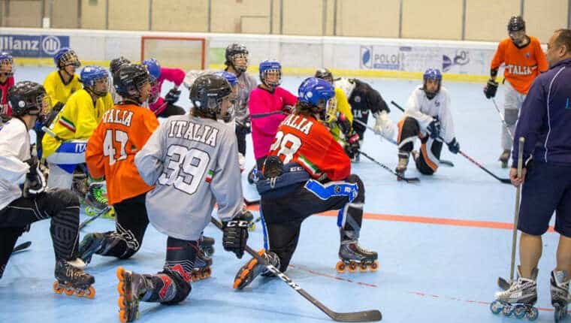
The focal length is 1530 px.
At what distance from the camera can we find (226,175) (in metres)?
8.09

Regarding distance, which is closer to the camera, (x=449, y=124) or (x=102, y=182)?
(x=102, y=182)

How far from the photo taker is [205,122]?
820cm

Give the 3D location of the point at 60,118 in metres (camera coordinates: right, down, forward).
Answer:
(-1.78, -0.34, 12.12)

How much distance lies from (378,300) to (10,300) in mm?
2116

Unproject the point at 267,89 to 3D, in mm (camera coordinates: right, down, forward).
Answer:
(-155, -604, 12898)

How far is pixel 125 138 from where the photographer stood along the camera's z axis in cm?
933

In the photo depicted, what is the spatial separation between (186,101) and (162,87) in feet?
13.1

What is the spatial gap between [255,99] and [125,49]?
88.2 ft

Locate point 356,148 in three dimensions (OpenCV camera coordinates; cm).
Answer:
(63, -12, 1349)

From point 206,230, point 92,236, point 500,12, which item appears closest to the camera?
point 92,236

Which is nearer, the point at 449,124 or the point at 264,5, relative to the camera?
the point at 449,124

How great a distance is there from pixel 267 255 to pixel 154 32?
31.1 metres

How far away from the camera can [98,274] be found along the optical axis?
31.5 ft

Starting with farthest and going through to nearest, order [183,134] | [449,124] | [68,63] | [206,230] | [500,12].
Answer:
[500,12] > [449,124] > [68,63] > [206,230] > [183,134]

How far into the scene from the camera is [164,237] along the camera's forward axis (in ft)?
37.7

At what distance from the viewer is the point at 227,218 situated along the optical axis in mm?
8008

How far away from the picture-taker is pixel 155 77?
1333 cm

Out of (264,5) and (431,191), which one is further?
(264,5)

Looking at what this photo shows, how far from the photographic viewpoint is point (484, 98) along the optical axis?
102ft

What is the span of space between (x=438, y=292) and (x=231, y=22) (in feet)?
107

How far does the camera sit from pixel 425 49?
3744 cm

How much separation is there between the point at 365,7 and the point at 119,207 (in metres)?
31.4
